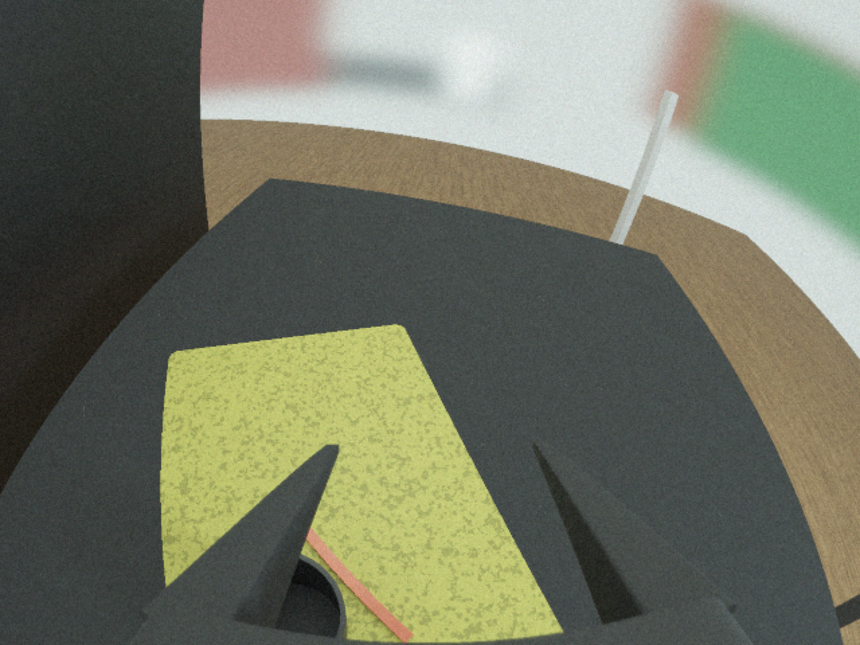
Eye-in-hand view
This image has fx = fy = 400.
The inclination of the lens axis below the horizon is 38 degrees.
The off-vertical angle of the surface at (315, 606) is 90 degrees.
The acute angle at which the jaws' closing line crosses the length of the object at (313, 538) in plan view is 44 degrees.
